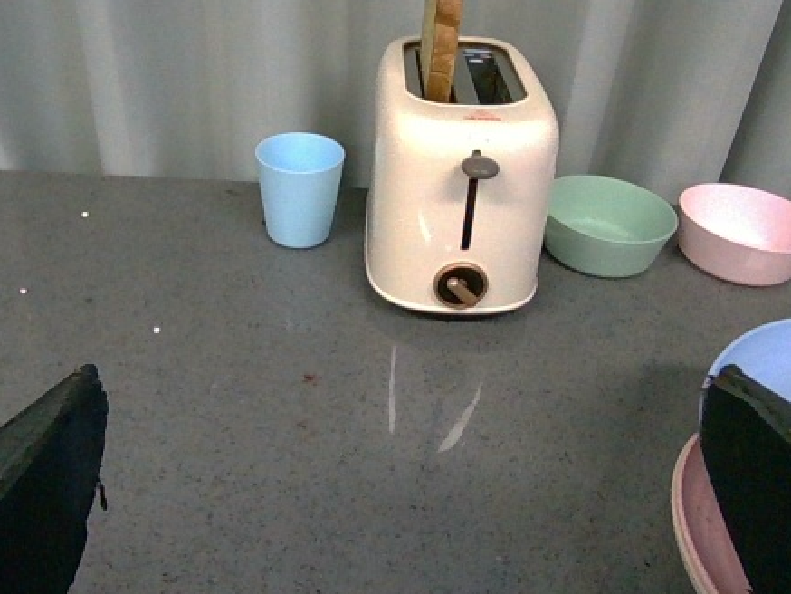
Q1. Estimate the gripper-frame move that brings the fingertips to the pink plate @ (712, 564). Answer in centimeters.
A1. right: 18.9, then down: 26.5, then forward: 16.2

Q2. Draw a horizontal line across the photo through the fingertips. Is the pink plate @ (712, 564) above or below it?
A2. below

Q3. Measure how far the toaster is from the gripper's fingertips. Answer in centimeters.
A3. 38.6

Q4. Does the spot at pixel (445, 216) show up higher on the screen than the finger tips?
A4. yes

